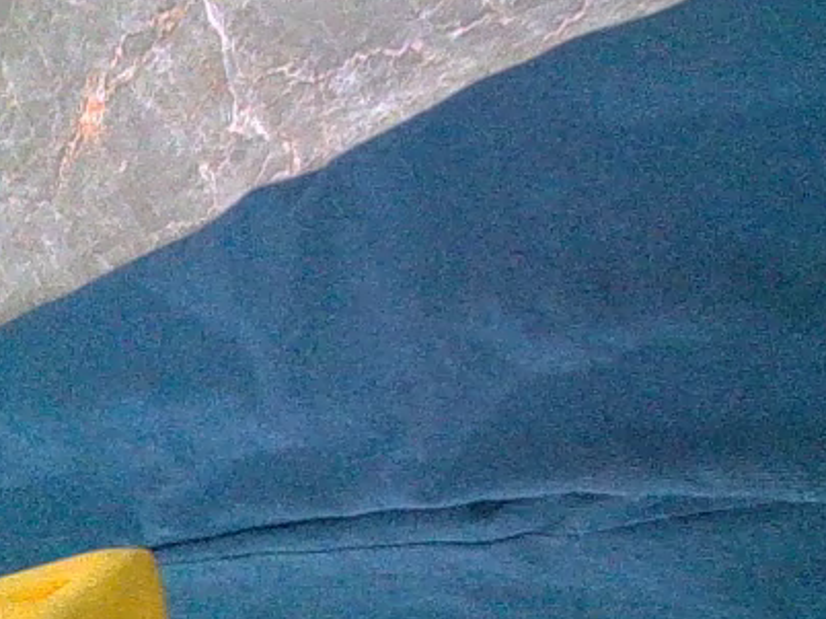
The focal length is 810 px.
the fabric located at (514, 439) forward distance from tips along the tool axis: 3.5 in.
